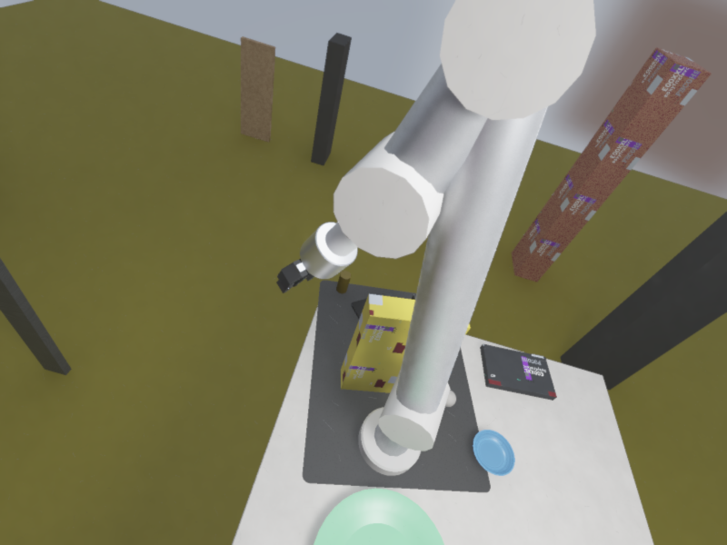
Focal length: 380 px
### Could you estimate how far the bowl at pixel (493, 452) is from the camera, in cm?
about 89.2 cm

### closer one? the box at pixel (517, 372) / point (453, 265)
point (453, 265)

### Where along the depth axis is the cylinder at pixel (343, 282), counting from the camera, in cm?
about 108.5 cm

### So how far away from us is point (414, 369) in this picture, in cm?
about 58.8 cm

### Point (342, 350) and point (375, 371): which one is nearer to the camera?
point (375, 371)

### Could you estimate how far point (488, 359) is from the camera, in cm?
about 105.5 cm

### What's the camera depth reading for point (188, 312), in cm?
about 203.1 cm

